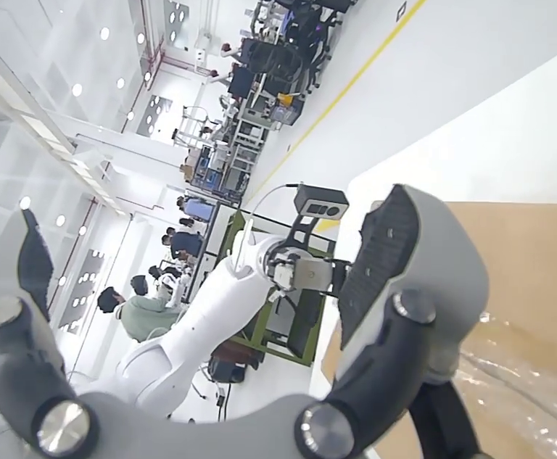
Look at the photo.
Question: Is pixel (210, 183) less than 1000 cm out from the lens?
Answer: Yes.

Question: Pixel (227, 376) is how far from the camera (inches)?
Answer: About 137.5 in.

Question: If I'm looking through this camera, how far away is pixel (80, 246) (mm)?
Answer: About 6108 mm.

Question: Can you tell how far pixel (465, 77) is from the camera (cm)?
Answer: About 178.1 cm.

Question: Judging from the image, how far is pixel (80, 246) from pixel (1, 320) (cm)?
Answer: About 711.4 cm.

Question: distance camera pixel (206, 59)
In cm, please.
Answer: About 567.1 cm.

